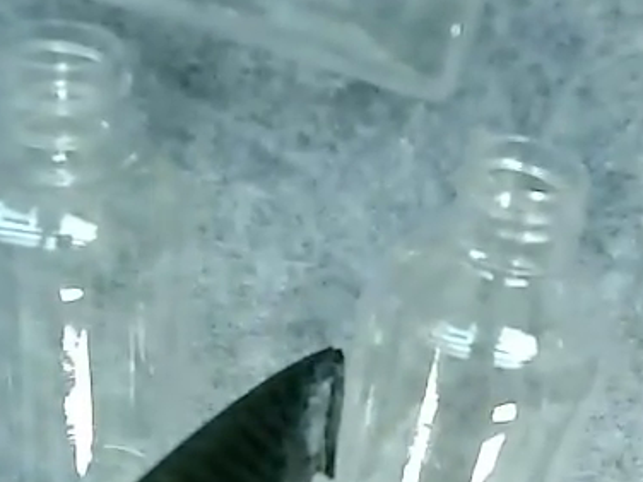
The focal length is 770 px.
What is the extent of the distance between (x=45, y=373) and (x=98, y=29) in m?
0.090

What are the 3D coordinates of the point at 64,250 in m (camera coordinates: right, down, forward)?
(-0.054, 0.002, 0.171)

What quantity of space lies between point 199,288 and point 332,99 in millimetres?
54

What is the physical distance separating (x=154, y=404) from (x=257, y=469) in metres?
0.095

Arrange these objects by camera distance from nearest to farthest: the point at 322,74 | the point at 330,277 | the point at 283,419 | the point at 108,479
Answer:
the point at 283,419 → the point at 322,74 → the point at 330,277 → the point at 108,479

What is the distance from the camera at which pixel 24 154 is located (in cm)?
16.0

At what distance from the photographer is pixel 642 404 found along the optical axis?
15.6 centimetres

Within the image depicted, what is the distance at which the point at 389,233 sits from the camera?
0.149 meters

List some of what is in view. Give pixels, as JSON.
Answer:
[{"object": "clear bottle", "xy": [474, 387]}]

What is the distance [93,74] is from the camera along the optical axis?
0.478 ft

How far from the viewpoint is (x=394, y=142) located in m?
0.138

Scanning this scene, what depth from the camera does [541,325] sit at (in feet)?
0.498

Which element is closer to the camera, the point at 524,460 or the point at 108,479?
the point at 524,460

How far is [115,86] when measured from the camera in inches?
5.75

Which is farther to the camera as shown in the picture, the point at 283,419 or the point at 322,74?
the point at 322,74

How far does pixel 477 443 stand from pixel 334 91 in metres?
0.088

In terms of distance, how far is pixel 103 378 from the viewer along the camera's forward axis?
19.0 cm

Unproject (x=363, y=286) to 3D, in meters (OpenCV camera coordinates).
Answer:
(0.009, 0.009, 0.157)
